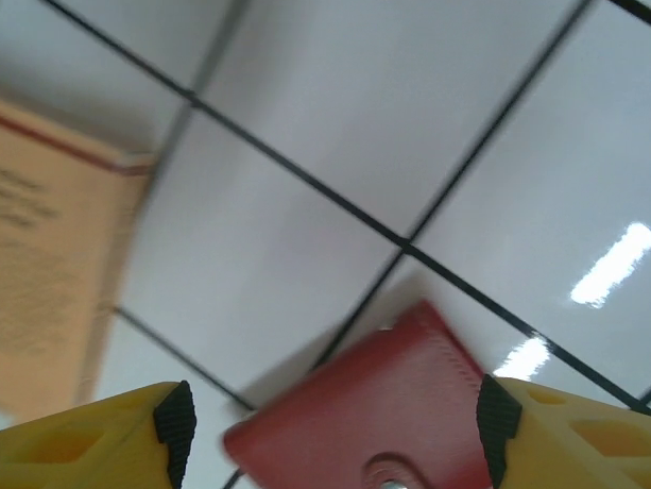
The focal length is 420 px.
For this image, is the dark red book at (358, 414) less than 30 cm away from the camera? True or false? True
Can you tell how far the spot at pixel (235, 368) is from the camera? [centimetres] 18.3
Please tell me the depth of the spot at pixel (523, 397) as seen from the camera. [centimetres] 7.7
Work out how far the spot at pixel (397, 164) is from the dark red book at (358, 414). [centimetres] 9.5
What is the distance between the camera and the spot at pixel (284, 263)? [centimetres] 16.8
